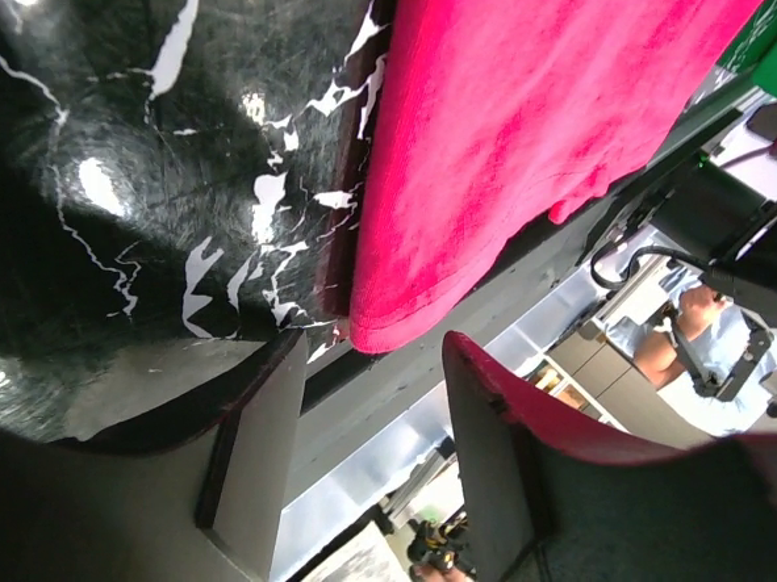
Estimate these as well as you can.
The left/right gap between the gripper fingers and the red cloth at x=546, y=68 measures four centimetres right.
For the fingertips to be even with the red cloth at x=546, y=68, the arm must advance four centimetres.
